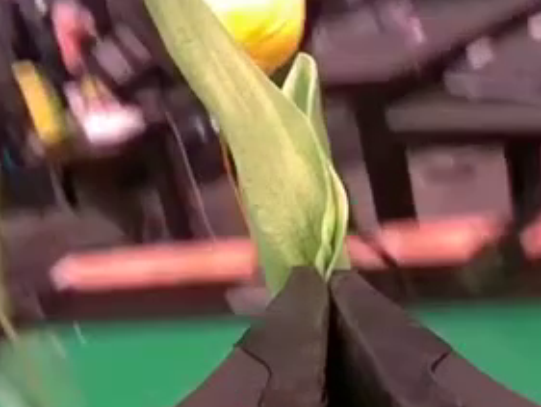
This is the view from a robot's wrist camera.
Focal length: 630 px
From the viewpoint of this photo, the spot at 493,24 is 110.2 centimeters away.
Between the spot at 195,207 and the spot at 466,346, the nearer to the camera turns out to be the spot at 466,346.
Looking through the camera, the spot at 74,114 is about 229.3 centimeters away.
In the comparison between the spot at 68,292 and the spot at 332,222, the closer to the camera is the spot at 332,222.
The distance of the spot at 195,207 from the spot at 493,24 is about 146.0 centimeters.
Looking through the camera, the spot at 183,267 is about 75.0 centimeters away.
The distance from the spot at 74,114 to the spot at 183,267 is 171.1 centimeters.
